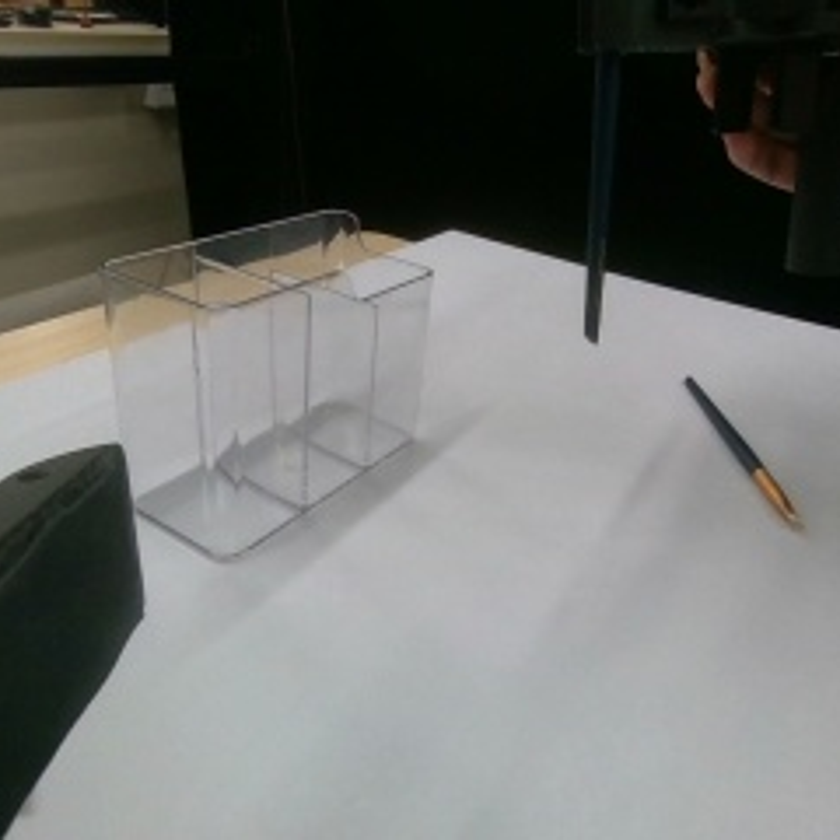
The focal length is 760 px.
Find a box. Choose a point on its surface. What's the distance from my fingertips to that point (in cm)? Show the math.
Where the fingertips would meet: pixel (496, 470), depth ~ 11.4 cm
Box: pixel (267, 376), depth ~ 26.3 cm
Ahead = object depth - fingertip depth = 26.3 - 11.4 = 14.9 cm
Right of the fingertips ~ -6.6 cm
Down from the fingertips ~ -2.3 cm
Total distance = sqrt(ahead**2 + right**2 + down**2) = sqrt(14.9**2 + (-6.6)**2 + (-2.3)**2) = 16.5 cm
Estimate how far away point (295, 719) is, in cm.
22.5
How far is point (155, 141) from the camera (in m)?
1.68
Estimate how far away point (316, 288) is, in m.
0.27
